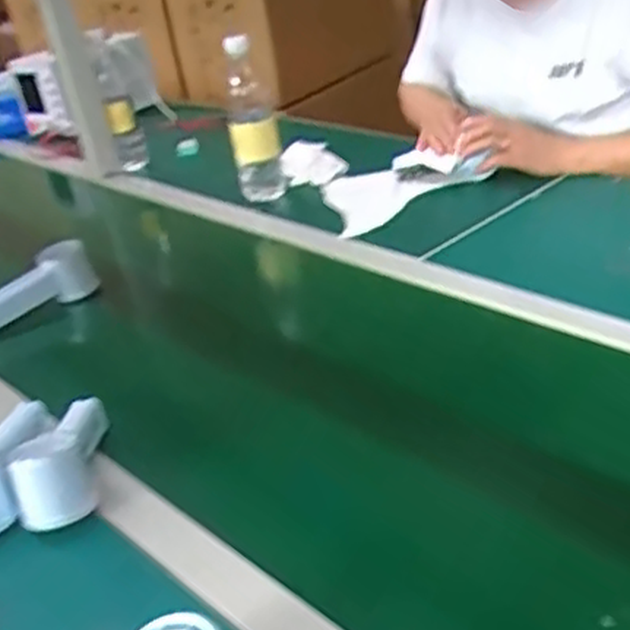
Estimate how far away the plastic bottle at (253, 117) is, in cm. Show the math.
Opposite edges: (234, 35), (267, 201)
Physical size ~ 25.0 cm
Size in the image = sqrt((267 - 234)**2 + (201 - 35)**2) = 169 px
Focal length ~ 820 px
Distance from the camera = focal length * physical size / size in the image = 820 * 25.0 / 169 = 121.3 cm
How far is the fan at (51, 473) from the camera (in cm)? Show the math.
Opposite edges: (72, 403), (71, 524)
Physical size ~ 10.0 cm
Size in the image = sqrt((72 - 71)**2 + (524 - 403)**2) = 121 px
Distance from the camera = focal length * physical size / size in the image = 820 * 10.0 / 121 = 67.8 cm
